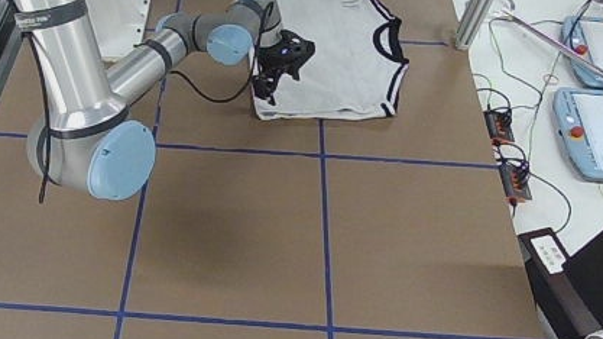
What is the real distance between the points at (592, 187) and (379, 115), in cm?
55.1
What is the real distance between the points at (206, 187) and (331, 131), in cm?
33.8
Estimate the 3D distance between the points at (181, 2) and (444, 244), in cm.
96.8
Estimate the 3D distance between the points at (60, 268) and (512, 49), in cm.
140.6
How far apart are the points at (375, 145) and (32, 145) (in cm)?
78.4
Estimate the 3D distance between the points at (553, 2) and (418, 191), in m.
1.009
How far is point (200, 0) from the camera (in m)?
1.559
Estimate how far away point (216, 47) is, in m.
1.004
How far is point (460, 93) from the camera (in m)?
1.347
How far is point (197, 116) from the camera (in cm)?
130.3
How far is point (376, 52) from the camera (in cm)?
142.9
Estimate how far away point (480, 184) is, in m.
1.190
